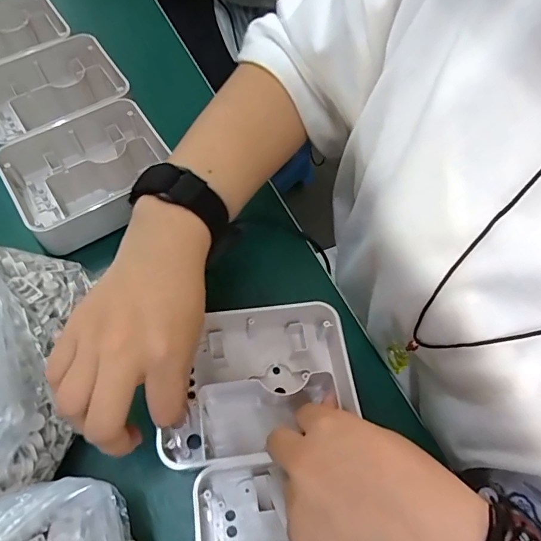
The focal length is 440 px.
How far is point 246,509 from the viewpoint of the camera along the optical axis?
0.279 m

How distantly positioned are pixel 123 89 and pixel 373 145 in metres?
0.254

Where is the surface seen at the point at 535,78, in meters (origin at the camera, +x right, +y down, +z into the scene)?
(0.102, -0.074, 0.177)

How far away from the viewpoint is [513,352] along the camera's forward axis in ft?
0.653

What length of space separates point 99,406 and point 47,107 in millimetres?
311

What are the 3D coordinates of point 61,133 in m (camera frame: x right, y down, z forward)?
(-0.181, -0.118, 0.381)

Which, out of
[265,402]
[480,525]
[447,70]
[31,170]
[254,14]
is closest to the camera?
[480,525]

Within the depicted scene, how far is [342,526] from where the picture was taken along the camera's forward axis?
192 mm

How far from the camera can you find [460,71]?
7.85 inches

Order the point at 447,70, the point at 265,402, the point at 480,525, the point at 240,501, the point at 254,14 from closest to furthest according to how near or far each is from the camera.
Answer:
the point at 480,525
the point at 447,70
the point at 240,501
the point at 265,402
the point at 254,14

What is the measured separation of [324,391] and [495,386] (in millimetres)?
128

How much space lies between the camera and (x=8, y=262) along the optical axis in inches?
11.67

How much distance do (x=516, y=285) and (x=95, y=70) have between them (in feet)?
1.280

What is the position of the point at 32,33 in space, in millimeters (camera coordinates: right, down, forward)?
(-242, -239, 450)

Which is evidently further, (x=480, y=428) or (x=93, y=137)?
(x=93, y=137)

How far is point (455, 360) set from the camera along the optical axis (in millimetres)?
231

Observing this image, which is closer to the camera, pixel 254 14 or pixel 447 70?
pixel 447 70

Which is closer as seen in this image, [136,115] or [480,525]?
[480,525]

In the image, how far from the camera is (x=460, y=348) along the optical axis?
22.5 centimetres

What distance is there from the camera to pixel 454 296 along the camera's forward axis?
218mm

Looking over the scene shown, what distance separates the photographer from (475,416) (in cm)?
22.9

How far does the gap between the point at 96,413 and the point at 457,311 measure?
0.187 metres

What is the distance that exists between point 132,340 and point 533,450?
0.646 ft
